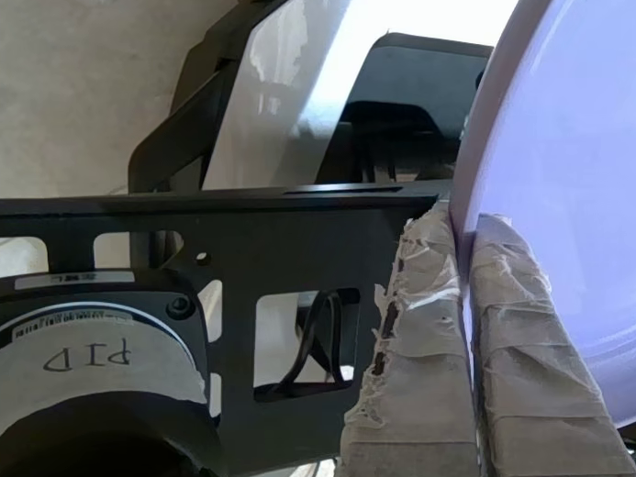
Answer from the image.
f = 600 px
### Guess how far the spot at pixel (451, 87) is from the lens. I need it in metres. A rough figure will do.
0.54

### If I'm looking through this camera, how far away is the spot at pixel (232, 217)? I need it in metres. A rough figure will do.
0.30

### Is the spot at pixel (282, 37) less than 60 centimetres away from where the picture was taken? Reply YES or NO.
YES.

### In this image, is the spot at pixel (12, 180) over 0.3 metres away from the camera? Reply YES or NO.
YES.

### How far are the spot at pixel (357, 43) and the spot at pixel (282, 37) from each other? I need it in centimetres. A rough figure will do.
6

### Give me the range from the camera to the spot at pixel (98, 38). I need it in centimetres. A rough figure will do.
66

